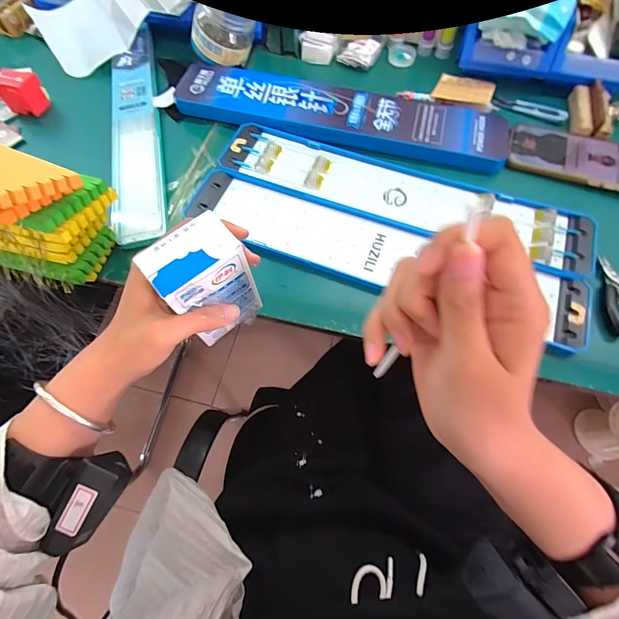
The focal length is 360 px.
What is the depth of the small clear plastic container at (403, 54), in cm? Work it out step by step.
Edges: (387, 55), (416, 55)
True size ≈ 4.7 cm
Size in pixels = 416 − 387 = 29 px
Distance from the camera = focal length × true size ÷ size in pixels = 360 × 4.7 ÷ 29 = 58.3 cm
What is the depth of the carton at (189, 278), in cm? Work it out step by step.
Edges: (174, 231), (239, 324)
True size ≈ 9.2 cm
Size in pixels = √((239 − 174)² + (324 − 231)²) = 113 px
Distance from the camera = focal length × true size ÷ size in pixels = 360 × 9.2 ÷ 113 = 29.3 cm
